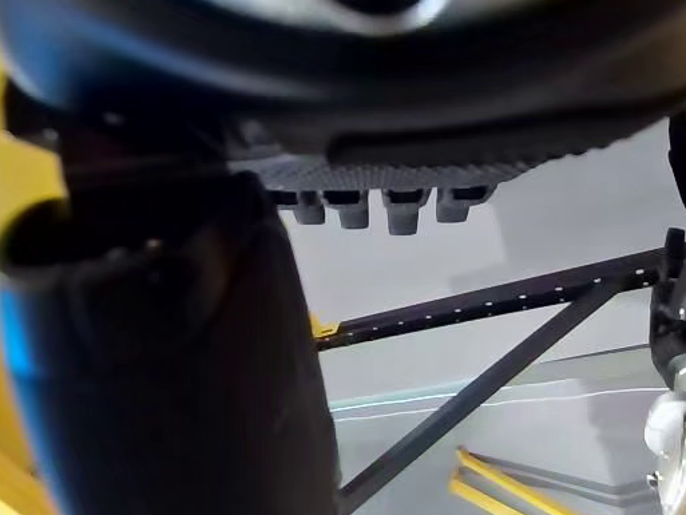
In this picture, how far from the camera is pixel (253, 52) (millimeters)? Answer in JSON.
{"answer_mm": 52}
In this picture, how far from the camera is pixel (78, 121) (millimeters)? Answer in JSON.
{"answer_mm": 56}
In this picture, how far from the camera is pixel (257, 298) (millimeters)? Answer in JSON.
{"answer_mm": 63}
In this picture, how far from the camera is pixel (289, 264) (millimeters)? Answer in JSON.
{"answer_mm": 71}
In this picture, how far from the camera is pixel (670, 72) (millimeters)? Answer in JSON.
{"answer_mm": 64}
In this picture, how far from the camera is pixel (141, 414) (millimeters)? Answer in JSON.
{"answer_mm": 54}
